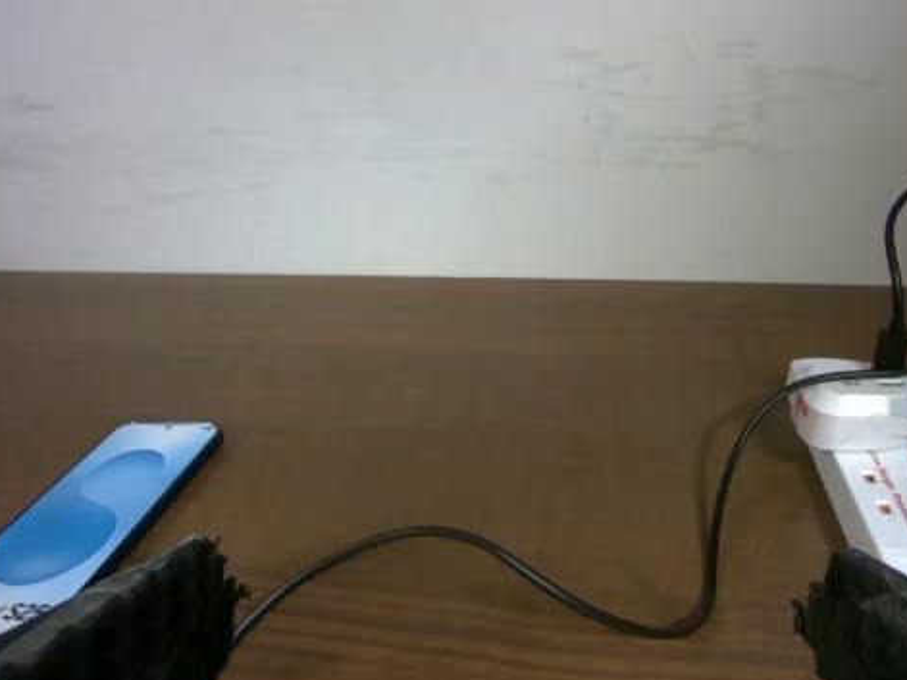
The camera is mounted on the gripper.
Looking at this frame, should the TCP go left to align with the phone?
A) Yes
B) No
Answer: A
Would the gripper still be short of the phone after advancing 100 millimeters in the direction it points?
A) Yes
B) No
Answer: A
